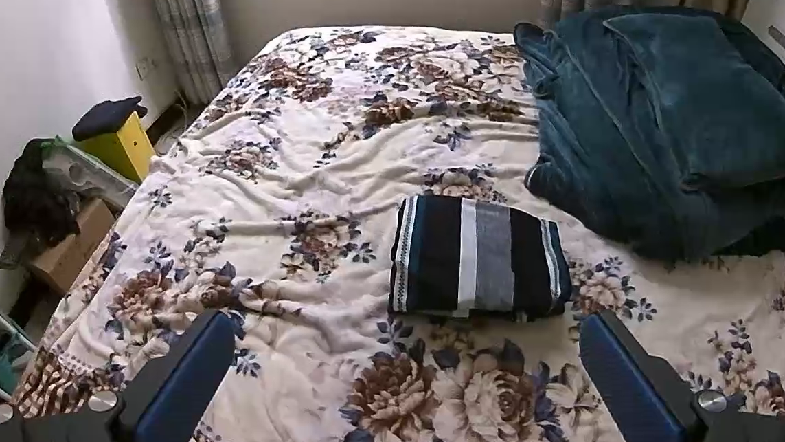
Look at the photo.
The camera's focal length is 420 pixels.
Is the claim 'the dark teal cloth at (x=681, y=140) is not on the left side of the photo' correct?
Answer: Yes
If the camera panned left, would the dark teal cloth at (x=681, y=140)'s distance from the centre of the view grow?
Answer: Yes
